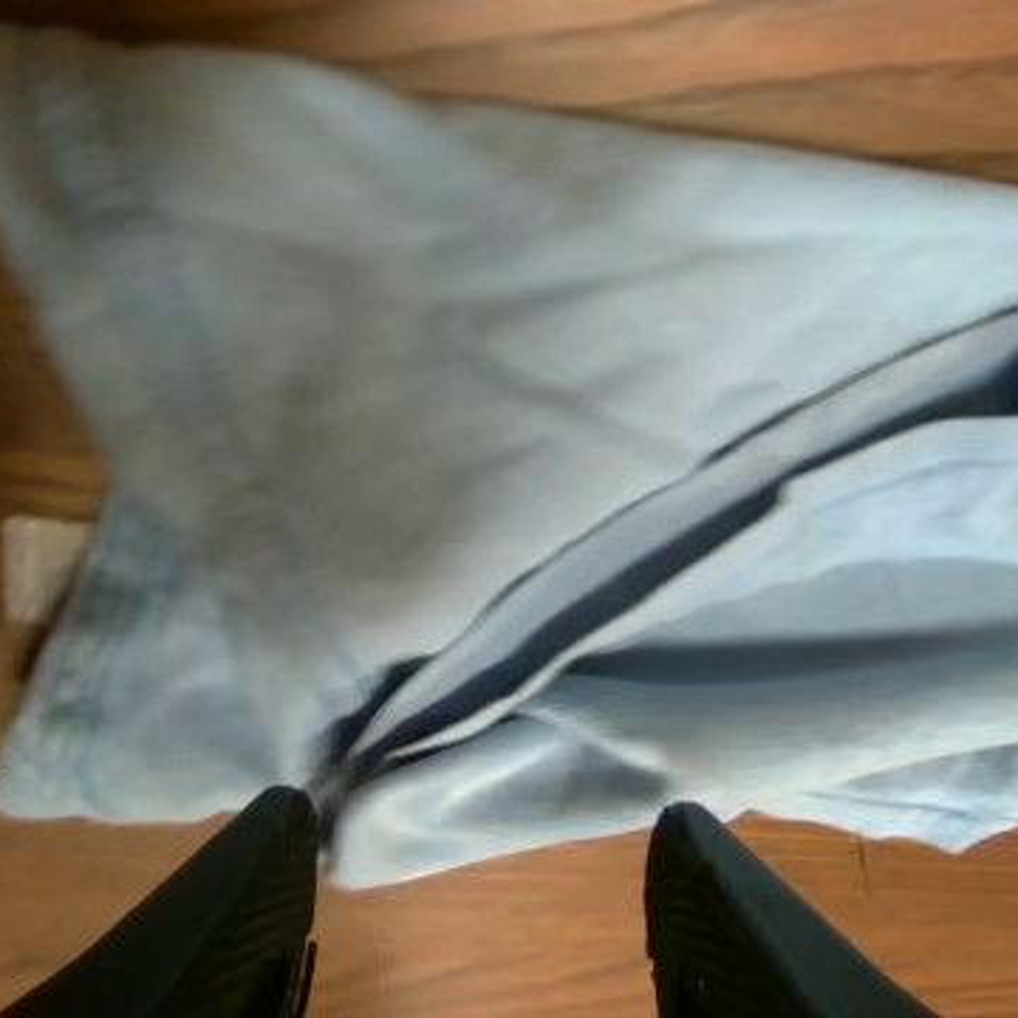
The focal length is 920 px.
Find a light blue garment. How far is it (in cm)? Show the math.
Position in the image: (733, 476)
Edge pixels: (565, 838), (661, 132)
Span in the image = sqrt((661 - 565)^2 + (838 - 132)^2) = 712 px
Physical span ≈ 13.8 cm
Depth = focal length * physical span / span in the image = 920 * 13.8 / 712 = 17.8 cm
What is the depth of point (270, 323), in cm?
16.3
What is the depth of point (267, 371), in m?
0.17
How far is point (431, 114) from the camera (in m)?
0.15
